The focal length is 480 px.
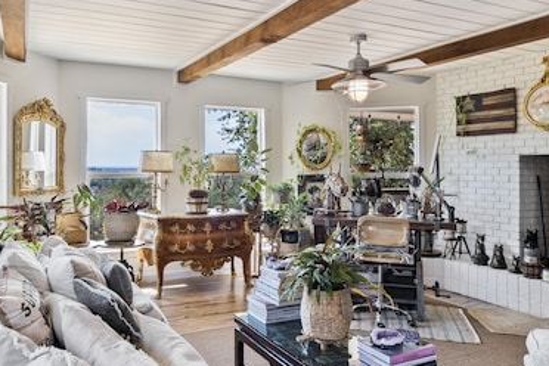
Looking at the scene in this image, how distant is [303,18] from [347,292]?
6.23ft

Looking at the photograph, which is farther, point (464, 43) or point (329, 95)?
point (329, 95)

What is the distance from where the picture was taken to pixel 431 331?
374 centimetres

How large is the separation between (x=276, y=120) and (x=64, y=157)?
2.74 metres

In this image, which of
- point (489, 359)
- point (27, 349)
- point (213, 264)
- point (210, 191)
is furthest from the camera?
point (210, 191)

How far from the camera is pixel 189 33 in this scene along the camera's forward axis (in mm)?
4078

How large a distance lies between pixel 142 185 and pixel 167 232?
1301 mm

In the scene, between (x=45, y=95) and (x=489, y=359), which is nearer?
(x=489, y=359)

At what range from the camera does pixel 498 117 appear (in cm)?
518

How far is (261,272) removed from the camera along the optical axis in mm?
2844

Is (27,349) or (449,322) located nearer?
(27,349)

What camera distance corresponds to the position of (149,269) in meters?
5.46

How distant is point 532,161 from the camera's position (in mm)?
5107

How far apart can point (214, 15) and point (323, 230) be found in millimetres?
2973

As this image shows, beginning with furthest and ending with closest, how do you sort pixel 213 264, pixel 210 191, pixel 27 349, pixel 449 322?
pixel 210 191, pixel 213 264, pixel 449 322, pixel 27 349

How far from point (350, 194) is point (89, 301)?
15.1 ft

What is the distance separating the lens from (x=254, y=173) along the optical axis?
6.25 meters

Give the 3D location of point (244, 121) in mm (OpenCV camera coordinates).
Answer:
(-410, -795, 6252)

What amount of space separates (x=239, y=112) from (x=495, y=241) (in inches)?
130

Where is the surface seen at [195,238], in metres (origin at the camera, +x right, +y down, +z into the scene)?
(-0.76, 0.53, 4.53)

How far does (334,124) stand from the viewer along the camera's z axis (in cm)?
618

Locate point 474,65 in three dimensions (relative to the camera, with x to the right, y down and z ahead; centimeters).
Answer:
(213, -126, 542)

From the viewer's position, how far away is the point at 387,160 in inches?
243
